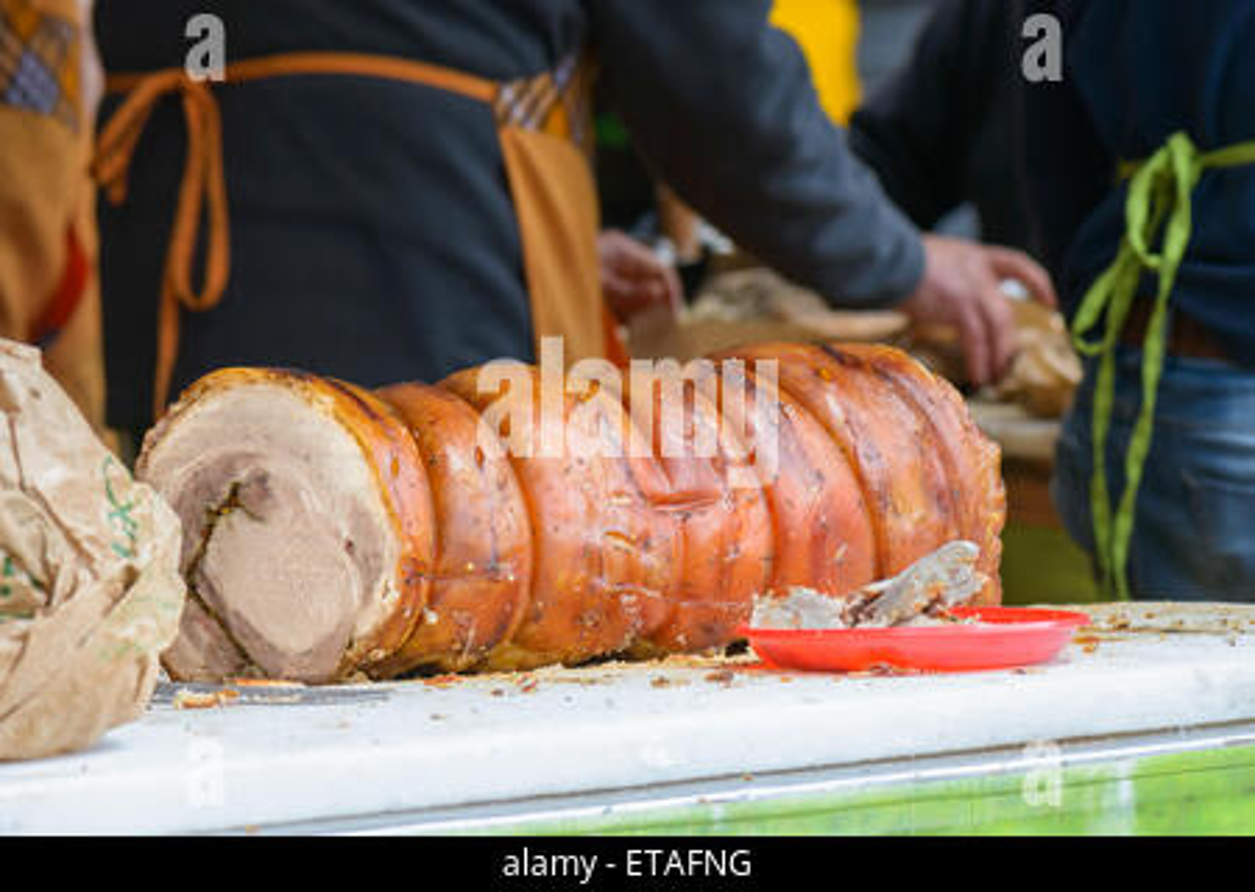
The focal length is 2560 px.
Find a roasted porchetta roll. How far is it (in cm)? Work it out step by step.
Position in the image: (556, 511)
Opposite edges: (188, 544), (991, 469)
Size in pixels = sqrt((991 - 188)^2 + (544 - 469)^2) = 806 px
Real size: about 54.0 cm
Depth = focal length * real size / size in pixels = 2560 * 54.0 / 806 = 171.5 cm
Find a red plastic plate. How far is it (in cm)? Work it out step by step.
Position in the image: (924, 642)
Opposite edges: (757, 653), (1089, 620)
Size in pixels = sqrt((1089 - 757)^2 + (653 - 620)^2) = 334 px
Real size: about 21.0 cm
Depth = focal length * real size / size in pixels = 2560 * 21.0 / 334 = 161.0 cm
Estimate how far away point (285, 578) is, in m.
1.667
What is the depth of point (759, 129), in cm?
232.9
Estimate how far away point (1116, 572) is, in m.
2.310
